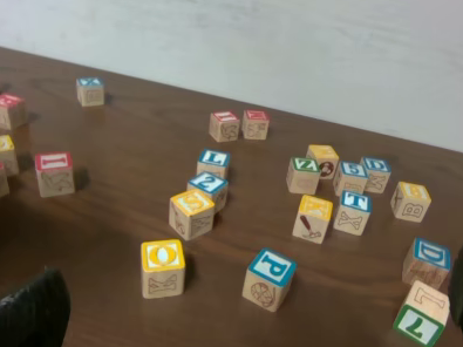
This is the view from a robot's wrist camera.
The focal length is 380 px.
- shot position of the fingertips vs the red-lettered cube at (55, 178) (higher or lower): lower
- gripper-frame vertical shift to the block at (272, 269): down: 0.118 metres
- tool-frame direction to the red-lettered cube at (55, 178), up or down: down
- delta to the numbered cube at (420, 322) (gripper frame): right: 0.121 metres, then down: 0.154 metres, then forward: 0.136 metres
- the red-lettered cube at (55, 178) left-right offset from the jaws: left: 0.188 metres
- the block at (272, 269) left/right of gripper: right
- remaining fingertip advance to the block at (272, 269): 0.153 metres
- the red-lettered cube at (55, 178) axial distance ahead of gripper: 0.240 metres
